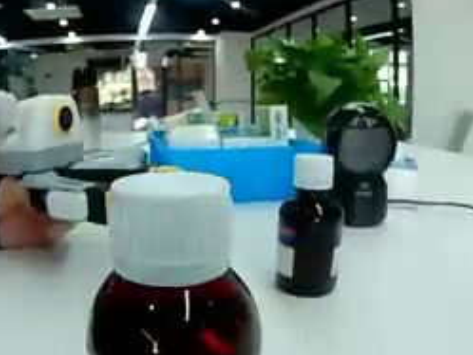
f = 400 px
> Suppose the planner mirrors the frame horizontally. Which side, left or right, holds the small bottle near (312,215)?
left
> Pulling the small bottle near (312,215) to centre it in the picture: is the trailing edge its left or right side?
right
